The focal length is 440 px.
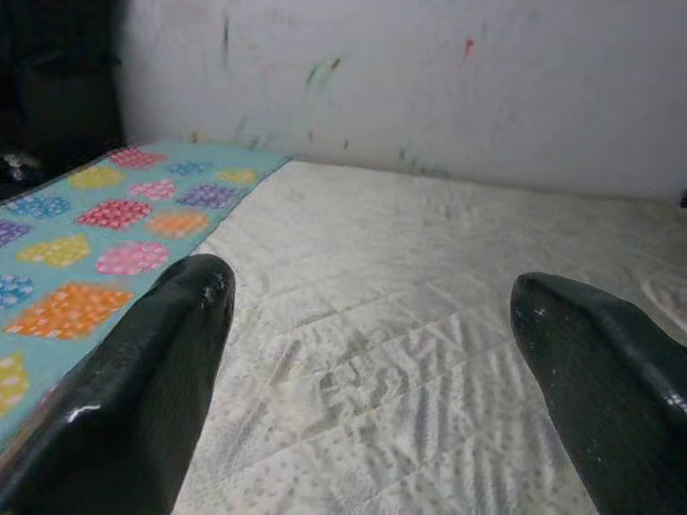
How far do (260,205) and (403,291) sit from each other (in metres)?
0.48

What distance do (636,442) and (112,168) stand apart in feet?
4.54

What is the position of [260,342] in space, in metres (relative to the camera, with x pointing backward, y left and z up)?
(-0.655, 0.129, -0.132)

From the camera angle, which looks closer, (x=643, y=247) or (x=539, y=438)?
(x=539, y=438)

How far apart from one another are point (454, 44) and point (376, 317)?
3.021 feet

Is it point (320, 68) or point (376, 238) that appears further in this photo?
point (320, 68)

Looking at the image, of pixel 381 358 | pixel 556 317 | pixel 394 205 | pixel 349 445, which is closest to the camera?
pixel 556 317

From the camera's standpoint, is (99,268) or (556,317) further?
(99,268)

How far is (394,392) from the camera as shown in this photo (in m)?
0.58

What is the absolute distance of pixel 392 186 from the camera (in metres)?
1.29

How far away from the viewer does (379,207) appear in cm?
114.6

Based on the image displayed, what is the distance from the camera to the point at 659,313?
0.80 m

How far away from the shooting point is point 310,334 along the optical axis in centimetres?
68.0

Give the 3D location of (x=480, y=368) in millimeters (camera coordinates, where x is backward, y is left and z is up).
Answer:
(-637, -197, -166)

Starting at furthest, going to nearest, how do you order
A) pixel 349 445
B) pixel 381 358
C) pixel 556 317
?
pixel 381 358
pixel 349 445
pixel 556 317

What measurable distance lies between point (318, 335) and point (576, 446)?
614 mm

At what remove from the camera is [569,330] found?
3.09 inches

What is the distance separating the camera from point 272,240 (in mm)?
944

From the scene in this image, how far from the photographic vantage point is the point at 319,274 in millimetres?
835

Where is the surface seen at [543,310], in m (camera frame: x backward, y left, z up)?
(-0.088, -0.040, -0.011)

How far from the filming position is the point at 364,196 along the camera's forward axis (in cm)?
120.8

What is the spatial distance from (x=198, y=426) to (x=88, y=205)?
1.12 m

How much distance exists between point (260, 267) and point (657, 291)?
0.79 meters
